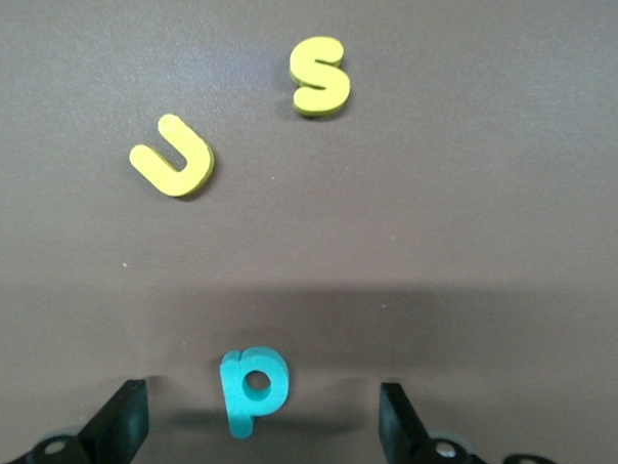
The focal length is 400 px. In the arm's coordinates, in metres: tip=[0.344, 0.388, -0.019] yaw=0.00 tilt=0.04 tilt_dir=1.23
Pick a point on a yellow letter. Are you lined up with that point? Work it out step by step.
Yellow letter: pixel (323, 91)
Where the gripper would land: (267, 391)
Gap right in the image ≈ 0.022 m
Gap up in the image ≈ 0.115 m
Image right, in the arm's axes = (cos(yaw), sin(yaw)) = (cos(0.00), sin(0.00)) = (1.000, 0.000)
Image up, in the arm's axes = (-sin(yaw), cos(yaw)) = (0.000, 1.000)
Move = gap right · image right + gap up · image up = 0.022 · (1.000, 0.000) + 0.115 · (0.000, 1.000) = (0.022, 0.115) m
Target = tip + move = (0.344, 0.388) + (0.022, 0.115) = (0.366, 0.503) m
Distance to move = √(0.022² + 0.115²) = 0.117 m
Lined up (within 0.02 m)? 0.117 ≥ 0.02, so no
